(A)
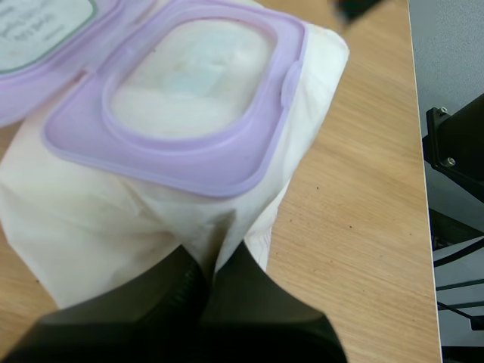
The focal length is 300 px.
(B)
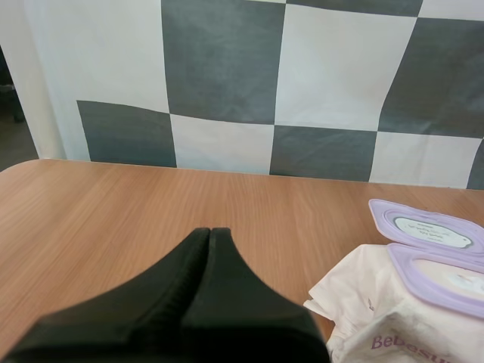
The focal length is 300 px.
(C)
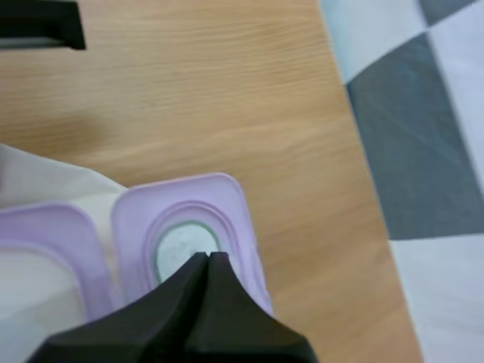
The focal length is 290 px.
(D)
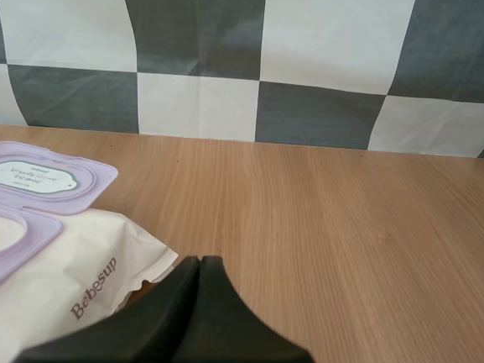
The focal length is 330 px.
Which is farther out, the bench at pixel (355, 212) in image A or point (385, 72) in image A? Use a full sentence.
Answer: Between the bench at pixel (355, 212) in image A and point (385, 72) in image A, the one lying at greater depth is point (385, 72) in image A.
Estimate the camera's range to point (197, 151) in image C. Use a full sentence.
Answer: Point (197, 151) in image C lies at roughly 21.1 cm from the camera.
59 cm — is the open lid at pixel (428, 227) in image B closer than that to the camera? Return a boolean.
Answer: true
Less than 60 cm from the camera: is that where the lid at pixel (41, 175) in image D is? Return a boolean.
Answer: true
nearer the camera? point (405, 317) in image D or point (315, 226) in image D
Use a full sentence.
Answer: In the depth comparison of point (405, 317) in image D and point (315, 226) in image D, the closer one is point (405, 317) in image D.
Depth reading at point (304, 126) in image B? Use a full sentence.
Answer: As far as I can tell, point (304, 126) in image B is 42.9 cm from the camera.
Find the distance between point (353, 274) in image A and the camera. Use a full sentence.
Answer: Seen from the camera, point (353, 274) in image A lies at a depth of 18.1 cm.
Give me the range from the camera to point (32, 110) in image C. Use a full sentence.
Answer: The z-distance from the camera to point (32, 110) in image C is 17.6 cm.
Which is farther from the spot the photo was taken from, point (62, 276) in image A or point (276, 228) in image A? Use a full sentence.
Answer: Depth comparison of point (62, 276) in image A and point (276, 228) in image A: the farther is point (276, 228) in image A.
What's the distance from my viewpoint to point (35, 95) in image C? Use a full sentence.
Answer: The camera sees point (35, 95) in image C at a depth of 17.8 cm.
